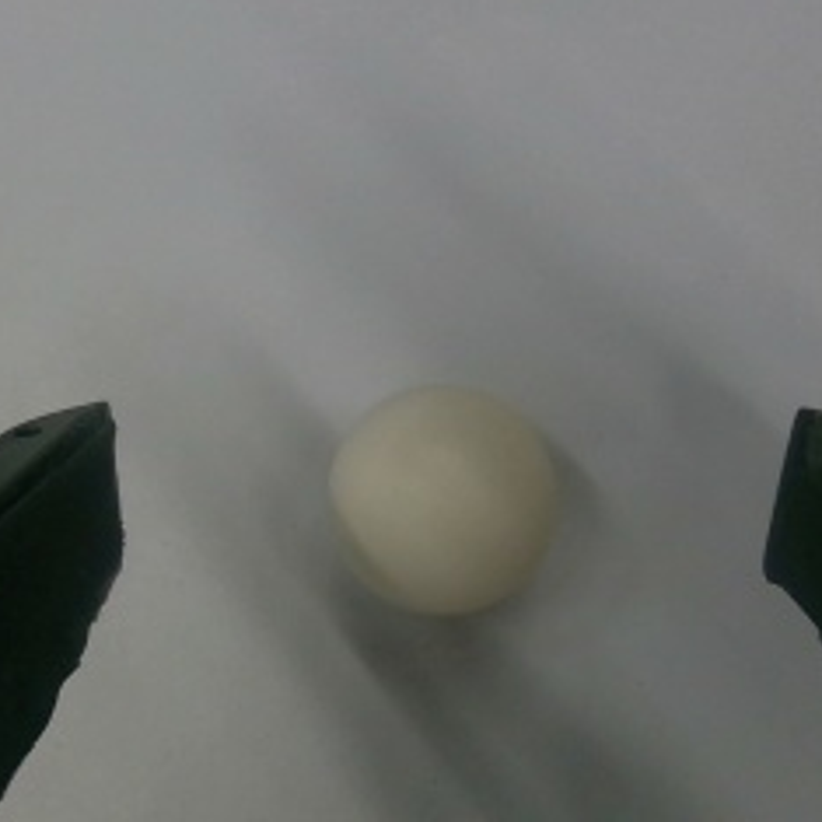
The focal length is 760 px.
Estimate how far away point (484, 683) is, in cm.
15.0
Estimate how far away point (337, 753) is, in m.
0.147
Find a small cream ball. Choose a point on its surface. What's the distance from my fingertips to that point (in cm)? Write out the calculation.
Where the fingertips would meet: pixel (426, 445), depth ≈ 11.2 cm
Small cream ball: pixel (442, 498), depth ≈ 12.3 cm
Forward = object depth - fingertip depth = 12.3 - 11.2 = 1.1 cm
Right of the fingertips ≈ 0.3 cm
Down from the fingertips ≈ 0.9 cm
Straight-line distance = √(forward² + right² + down²) = √(1.1² + 0.3² + 0.9²) = 1.5 cm
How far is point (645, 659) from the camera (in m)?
0.150
